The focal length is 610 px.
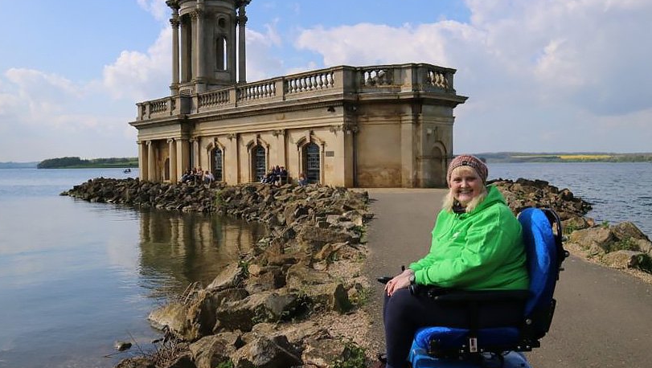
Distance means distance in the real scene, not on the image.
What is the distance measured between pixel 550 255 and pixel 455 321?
79cm

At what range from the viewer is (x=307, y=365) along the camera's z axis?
19.0ft

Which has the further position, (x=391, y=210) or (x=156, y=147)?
(x=156, y=147)

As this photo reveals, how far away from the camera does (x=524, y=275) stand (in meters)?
4.26

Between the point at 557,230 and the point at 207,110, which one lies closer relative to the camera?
the point at 557,230

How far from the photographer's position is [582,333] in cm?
660

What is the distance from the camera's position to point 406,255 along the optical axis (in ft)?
37.6

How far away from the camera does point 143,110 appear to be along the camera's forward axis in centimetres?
4244

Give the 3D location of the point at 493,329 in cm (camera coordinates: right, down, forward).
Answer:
(117, 102, 430)

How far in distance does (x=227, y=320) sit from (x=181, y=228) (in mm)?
16462

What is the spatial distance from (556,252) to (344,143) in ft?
72.4

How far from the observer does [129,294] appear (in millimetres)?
12516

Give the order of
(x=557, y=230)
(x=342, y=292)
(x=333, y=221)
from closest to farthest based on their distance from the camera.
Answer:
(x=557, y=230), (x=342, y=292), (x=333, y=221)

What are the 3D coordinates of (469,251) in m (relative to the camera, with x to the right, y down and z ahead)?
(0.96, 0.45, 4.13)

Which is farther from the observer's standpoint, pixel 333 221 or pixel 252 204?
pixel 252 204

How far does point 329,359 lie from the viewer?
5.82 m

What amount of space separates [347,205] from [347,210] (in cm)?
55

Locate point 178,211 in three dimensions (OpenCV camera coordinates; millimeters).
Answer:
(-7719, 1454, 31951)

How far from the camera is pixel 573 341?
6355 mm

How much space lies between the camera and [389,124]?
26080mm

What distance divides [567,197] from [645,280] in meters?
22.9

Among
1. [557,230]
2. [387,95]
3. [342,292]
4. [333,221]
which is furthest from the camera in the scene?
[387,95]

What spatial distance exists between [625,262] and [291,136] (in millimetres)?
20408
